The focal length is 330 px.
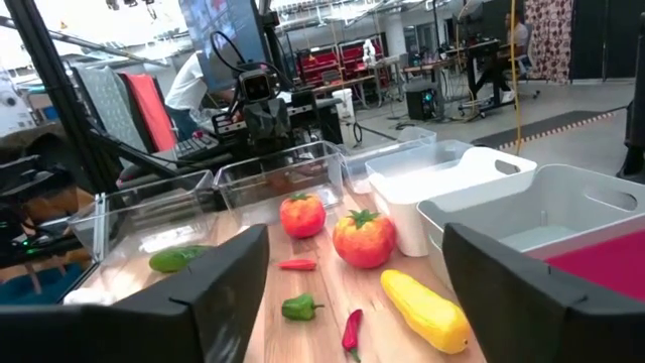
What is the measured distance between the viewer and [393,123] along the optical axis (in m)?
4.300

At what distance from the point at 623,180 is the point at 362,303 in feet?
0.955

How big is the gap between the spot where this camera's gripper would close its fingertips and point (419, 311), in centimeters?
20.4

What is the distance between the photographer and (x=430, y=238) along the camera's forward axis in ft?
1.155

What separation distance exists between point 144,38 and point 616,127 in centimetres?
549.4

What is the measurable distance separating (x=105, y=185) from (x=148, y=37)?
4417mm

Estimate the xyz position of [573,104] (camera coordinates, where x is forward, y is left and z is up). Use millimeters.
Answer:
(4012, -3056, 976)

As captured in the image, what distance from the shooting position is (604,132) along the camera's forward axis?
3.054m

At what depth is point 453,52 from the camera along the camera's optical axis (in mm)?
4470

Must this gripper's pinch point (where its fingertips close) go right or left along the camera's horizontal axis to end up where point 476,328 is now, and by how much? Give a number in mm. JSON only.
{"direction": "right", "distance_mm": 30}

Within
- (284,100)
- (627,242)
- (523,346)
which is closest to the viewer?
(523,346)

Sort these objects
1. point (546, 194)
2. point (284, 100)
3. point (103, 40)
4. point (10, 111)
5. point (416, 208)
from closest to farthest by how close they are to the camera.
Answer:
point (416, 208), point (546, 194), point (284, 100), point (10, 111), point (103, 40)

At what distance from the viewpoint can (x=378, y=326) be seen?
314mm

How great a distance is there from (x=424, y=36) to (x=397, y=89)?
0.887m

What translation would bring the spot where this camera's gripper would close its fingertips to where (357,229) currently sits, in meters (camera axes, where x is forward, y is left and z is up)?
(0.288, -0.026, -0.037)

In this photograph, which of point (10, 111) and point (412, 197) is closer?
point (412, 197)

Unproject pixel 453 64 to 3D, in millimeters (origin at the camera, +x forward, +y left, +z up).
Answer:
(4507, -1743, 1646)

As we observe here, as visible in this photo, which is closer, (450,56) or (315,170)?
(315,170)

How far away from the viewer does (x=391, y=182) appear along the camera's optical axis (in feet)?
1.714

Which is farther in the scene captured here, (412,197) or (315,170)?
(315,170)

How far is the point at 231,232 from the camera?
597mm

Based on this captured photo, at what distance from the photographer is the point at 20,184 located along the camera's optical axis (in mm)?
887

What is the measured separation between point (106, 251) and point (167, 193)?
179 mm

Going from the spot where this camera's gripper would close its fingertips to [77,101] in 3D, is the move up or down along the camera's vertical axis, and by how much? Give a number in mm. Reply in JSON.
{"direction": "up", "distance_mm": 199}

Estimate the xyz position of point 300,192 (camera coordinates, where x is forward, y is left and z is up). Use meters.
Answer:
(0.606, 0.048, -0.016)

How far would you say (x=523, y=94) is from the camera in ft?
16.455

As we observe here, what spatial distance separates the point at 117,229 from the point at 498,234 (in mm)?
629
